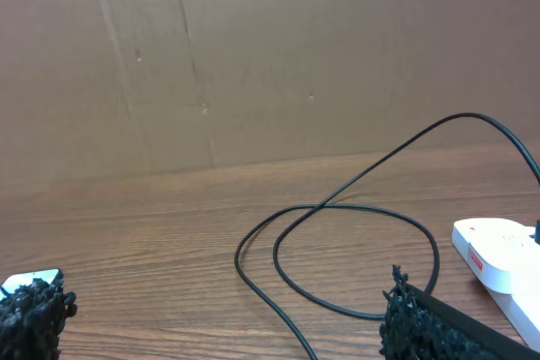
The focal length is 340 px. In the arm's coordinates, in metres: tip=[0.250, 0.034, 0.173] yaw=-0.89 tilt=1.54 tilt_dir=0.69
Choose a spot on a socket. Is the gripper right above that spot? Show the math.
Socket: pixel (510, 256)
Spot straight below the gripper: below the image
Offset right in the image: about 0.200 m
Offset up in the image: about 0.138 m
Image right, in the arm's axes = (cos(yaw), sin(yaw)) = (cos(-0.89), sin(-0.89)) = (0.629, -0.777)
Image up, in the arm's axes = (-sin(yaw), cos(yaw)) = (0.777, 0.629)
Move = offset right * image right + offset up * image up = 0.200 * (0.629, -0.777) + 0.138 * (0.777, 0.629) = (0.233, -0.069) m
Goal = tip + move = (0.250, 0.034) + (0.233, -0.069) = (0.483, -0.035) m
Distance to move = sqrt(0.233^2 + (-0.069)^2) = 0.243 m
Lined up (within 0.02 m)? 0.243 >= 0.02, so no
